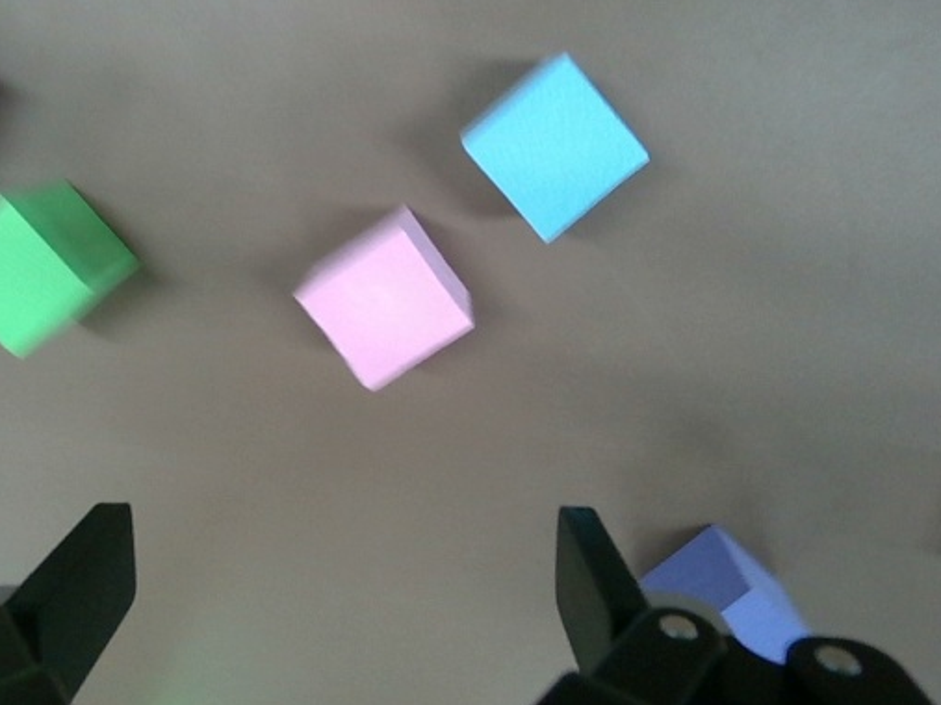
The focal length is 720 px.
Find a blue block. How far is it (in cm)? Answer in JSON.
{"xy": [552, 145], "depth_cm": 32.2}
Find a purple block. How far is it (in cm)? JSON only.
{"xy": [711, 568], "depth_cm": 41.1}
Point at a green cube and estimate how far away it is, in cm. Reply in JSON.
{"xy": [36, 258], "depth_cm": 35.7}
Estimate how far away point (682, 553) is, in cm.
43.6
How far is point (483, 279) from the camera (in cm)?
40.6
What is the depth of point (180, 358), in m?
0.43
